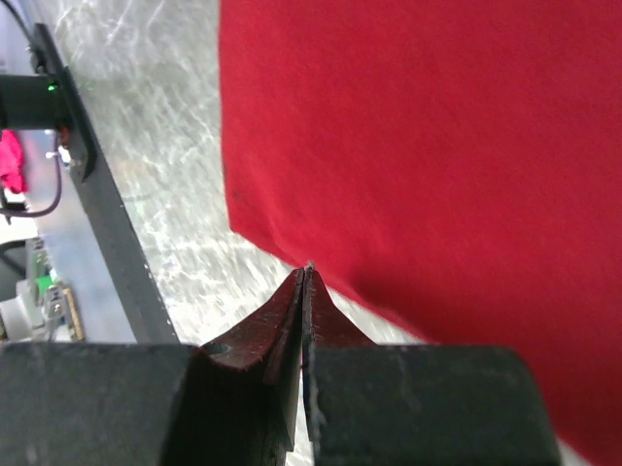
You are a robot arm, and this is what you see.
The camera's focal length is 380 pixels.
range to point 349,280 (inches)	6.5
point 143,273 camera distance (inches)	16.1
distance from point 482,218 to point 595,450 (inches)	3.0
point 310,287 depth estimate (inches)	4.8
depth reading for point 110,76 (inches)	14.3
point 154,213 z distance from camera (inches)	14.1
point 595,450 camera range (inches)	4.4
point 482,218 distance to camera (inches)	4.5
